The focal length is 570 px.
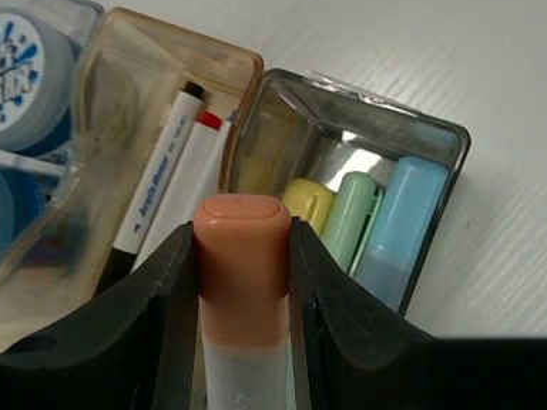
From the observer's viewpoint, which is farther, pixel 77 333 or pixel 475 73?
pixel 475 73

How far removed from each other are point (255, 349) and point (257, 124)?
99 mm

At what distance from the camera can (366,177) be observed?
0.243 metres

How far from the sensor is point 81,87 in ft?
0.809

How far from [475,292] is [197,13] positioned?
19.9cm

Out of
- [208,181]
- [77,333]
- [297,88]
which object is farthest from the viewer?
[208,181]

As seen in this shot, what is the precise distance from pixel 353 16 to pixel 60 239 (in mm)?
180

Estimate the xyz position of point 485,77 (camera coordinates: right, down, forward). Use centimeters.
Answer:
(9.5, -5.7, 25.0)

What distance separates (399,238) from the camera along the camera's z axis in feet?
0.741

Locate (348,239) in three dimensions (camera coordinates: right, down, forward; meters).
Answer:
(0.032, 0.014, 0.240)

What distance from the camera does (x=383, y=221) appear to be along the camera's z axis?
23.2cm

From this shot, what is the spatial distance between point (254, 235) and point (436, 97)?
15.7 cm

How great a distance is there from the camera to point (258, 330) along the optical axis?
14.9 centimetres

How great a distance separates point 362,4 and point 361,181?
0.094 metres

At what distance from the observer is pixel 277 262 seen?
13.8 centimetres

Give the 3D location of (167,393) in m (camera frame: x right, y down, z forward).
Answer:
(-0.018, 0.031, 0.095)

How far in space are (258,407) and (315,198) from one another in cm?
10.6

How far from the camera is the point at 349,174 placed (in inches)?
9.66

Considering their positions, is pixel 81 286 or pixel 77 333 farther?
pixel 81 286

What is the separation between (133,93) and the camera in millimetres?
270

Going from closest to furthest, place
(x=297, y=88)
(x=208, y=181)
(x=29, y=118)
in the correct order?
1. (x=297, y=88)
2. (x=29, y=118)
3. (x=208, y=181)

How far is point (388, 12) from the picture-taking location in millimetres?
268

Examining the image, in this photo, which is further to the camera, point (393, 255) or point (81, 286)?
point (81, 286)
